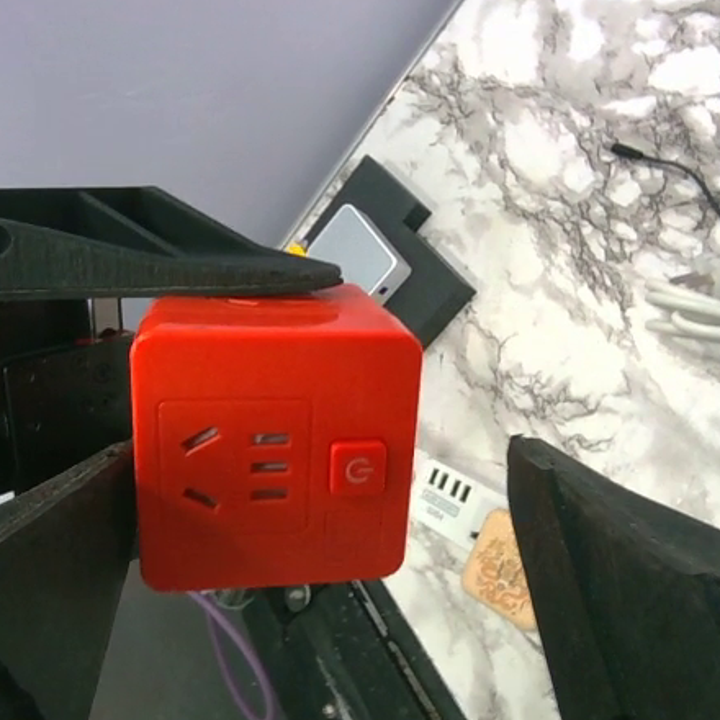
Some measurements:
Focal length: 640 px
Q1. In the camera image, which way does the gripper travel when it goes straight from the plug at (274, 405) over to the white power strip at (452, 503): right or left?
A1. right

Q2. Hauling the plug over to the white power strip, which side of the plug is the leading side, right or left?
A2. right

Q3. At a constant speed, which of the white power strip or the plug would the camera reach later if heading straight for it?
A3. the white power strip

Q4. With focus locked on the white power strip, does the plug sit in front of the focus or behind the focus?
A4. in front of the focus

